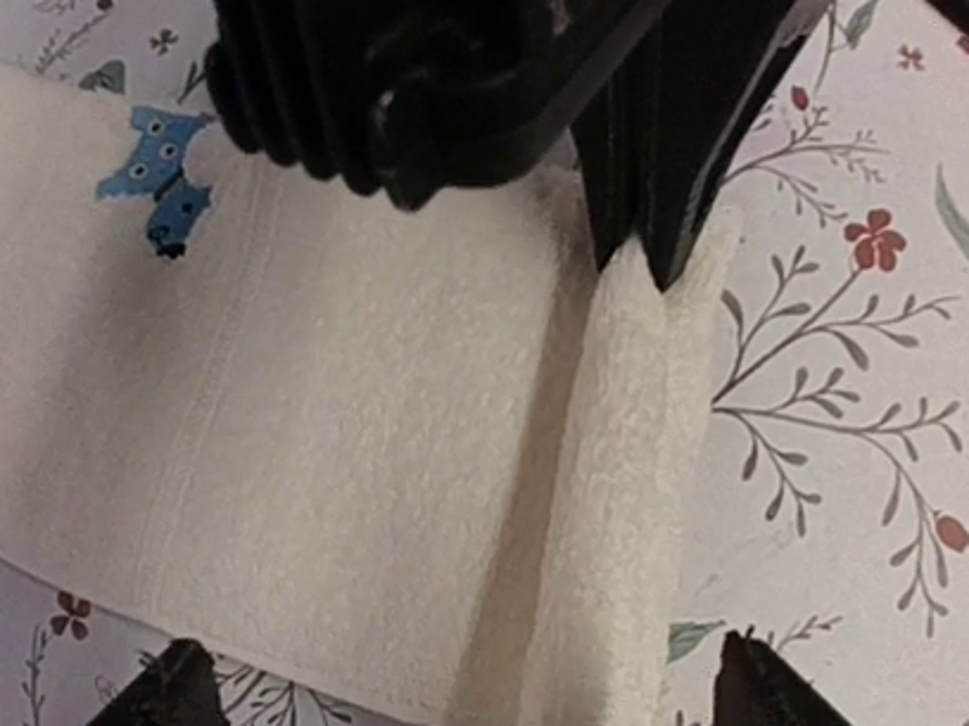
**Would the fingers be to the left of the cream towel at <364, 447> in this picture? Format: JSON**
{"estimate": false}

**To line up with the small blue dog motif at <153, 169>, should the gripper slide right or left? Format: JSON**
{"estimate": "left"}

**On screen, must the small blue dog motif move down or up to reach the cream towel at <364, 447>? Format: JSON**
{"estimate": "down"}

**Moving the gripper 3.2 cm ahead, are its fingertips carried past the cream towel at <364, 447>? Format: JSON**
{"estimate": false}

